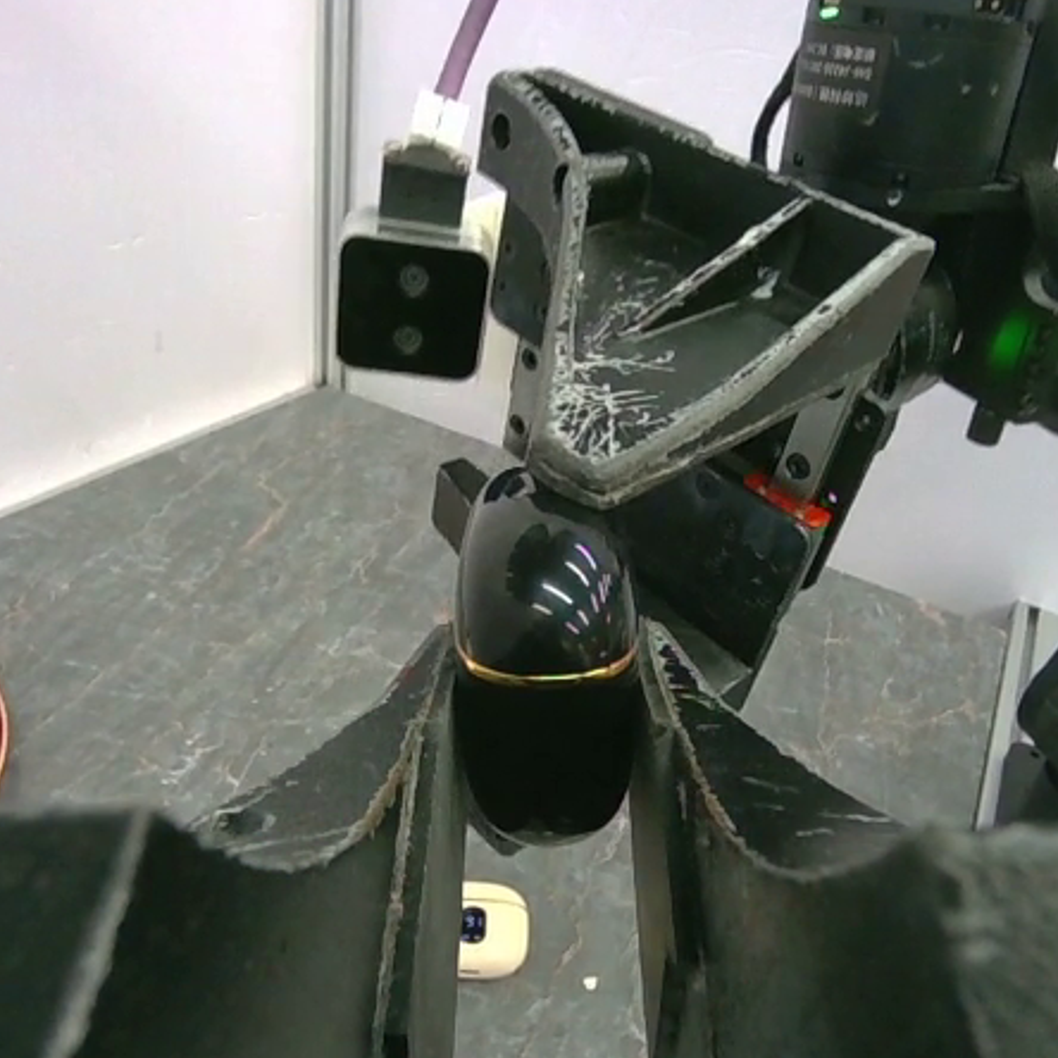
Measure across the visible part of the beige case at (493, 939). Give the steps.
True size ≈ 4.2 cm
Opposite edges: (491, 977), (497, 884)
Size in pixels = √((497 − 491)² + (977 − 884)²) = 93 px
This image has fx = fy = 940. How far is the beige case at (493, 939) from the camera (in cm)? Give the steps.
Distance = focal length × true size ÷ size in pixels = 940 × 4.2 ÷ 93 = 42.5 cm
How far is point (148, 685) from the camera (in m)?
0.57
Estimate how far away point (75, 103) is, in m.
0.68
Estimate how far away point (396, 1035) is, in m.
0.07
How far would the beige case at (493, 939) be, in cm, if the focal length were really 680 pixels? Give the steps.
Distance = focal length × true size ÷ size in pixels = 680 × 4.2 ÷ 93 = 30.7 cm
